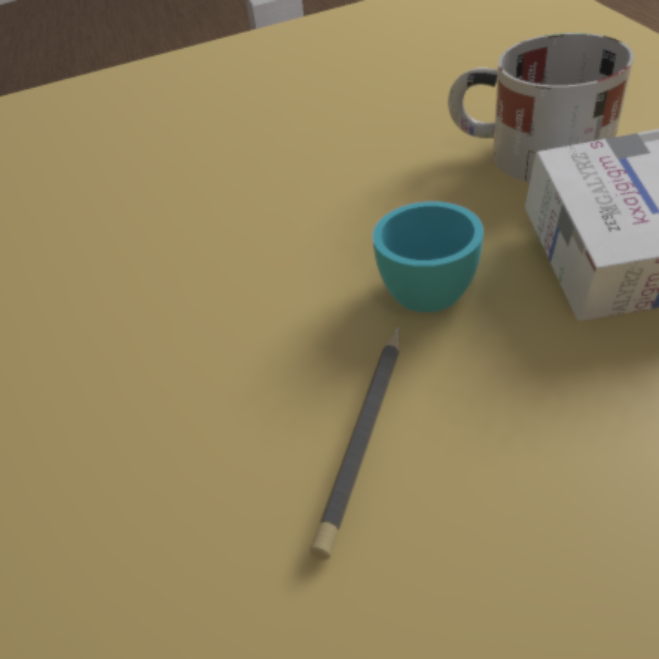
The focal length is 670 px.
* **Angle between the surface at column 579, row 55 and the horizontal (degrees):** 90
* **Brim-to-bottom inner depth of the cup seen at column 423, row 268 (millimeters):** 34
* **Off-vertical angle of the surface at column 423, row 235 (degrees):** 10
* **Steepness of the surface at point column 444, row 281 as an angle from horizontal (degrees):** 84
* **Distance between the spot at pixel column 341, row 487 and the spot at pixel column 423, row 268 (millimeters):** 115
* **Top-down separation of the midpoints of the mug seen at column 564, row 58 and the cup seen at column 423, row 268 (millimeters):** 154
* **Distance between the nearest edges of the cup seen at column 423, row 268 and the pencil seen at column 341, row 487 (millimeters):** 15
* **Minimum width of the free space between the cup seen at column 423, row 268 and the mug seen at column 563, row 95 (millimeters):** 91
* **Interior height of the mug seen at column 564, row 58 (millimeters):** 57
